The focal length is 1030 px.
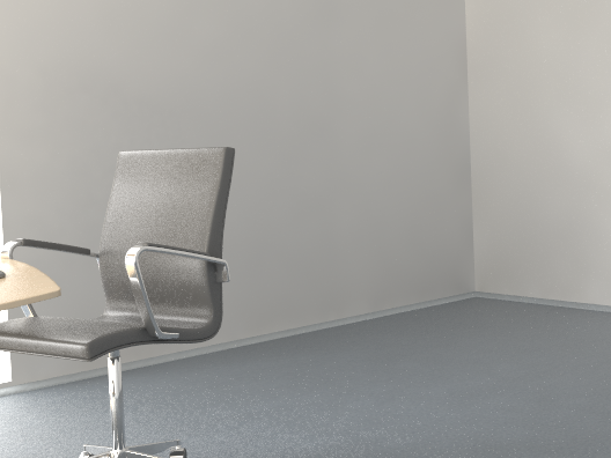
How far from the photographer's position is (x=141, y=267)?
3371mm

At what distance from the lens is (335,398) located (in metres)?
4.21

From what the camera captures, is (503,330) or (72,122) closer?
(72,122)

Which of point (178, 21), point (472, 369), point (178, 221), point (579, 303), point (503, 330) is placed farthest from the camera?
point (579, 303)

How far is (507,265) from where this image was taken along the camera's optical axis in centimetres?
636

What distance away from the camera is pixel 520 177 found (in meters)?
6.22

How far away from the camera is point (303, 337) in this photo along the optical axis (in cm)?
552

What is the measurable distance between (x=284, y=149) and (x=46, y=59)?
1405 mm

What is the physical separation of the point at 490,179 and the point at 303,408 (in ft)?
9.17

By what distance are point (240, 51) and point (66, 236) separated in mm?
1340

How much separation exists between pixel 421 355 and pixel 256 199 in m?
1.23

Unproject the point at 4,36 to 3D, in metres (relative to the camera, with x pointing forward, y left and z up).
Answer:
(4.52, 1.31, 0.84)

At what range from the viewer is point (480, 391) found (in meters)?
4.18

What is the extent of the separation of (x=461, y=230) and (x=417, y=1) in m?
1.46

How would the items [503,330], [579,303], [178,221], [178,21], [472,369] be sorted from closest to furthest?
[178,221], [472,369], [178,21], [503,330], [579,303]

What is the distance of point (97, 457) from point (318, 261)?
264cm

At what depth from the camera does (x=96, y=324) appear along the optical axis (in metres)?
3.05

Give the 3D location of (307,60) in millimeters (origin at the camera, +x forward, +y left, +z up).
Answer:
(5612, -10, 924)

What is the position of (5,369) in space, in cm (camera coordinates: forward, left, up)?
(466, 132, -62)

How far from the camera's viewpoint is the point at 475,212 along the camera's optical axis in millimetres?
6522

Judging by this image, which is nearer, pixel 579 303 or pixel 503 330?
pixel 503 330

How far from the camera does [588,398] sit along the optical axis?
3.98 metres
